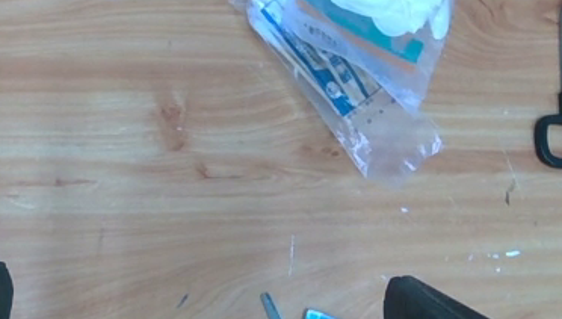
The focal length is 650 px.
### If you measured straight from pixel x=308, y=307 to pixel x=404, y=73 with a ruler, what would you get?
The distance is about 5.6 inches.

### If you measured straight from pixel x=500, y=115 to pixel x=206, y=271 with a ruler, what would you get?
The distance is about 7.9 inches.

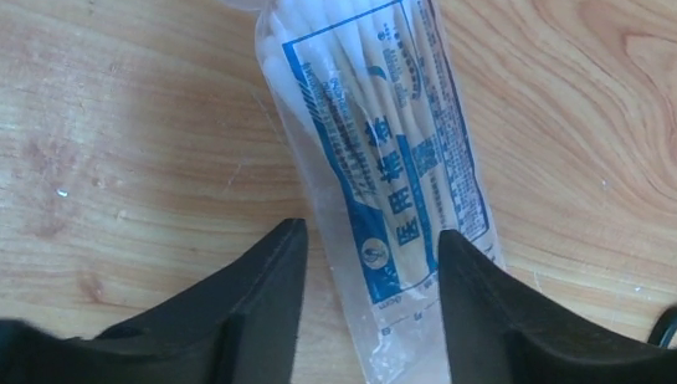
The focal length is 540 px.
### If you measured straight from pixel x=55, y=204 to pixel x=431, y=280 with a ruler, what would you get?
The distance is about 4.0 inches.

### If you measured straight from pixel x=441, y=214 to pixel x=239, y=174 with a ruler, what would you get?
The distance is about 2.2 inches.

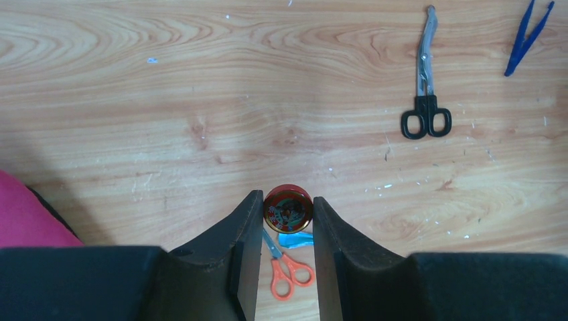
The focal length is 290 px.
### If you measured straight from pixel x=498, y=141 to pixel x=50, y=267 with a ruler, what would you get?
The distance is about 16.7 inches.

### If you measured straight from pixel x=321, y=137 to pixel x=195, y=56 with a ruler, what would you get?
The distance is about 5.8 inches.

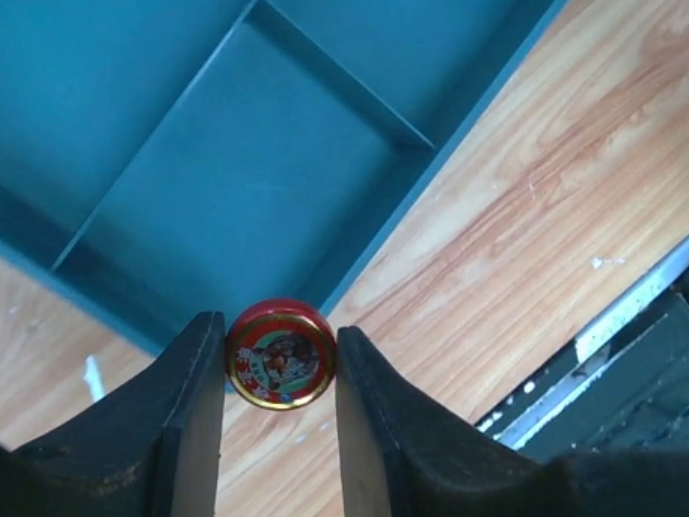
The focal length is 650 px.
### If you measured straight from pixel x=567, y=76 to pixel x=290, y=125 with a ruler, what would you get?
The distance is about 4.3 inches.

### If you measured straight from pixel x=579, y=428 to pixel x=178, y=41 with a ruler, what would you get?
The distance is about 8.9 inches.

